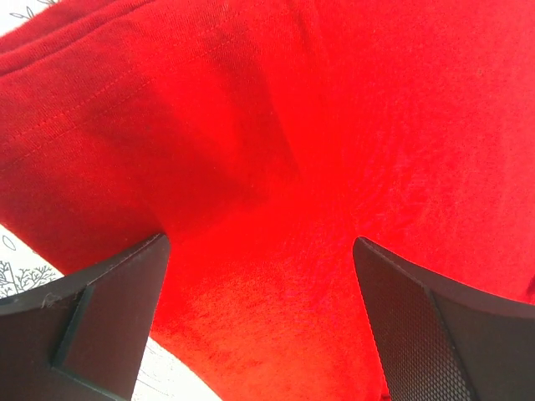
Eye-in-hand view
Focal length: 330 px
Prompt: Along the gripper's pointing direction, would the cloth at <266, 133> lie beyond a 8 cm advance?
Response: no

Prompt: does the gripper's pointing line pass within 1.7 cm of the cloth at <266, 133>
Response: no

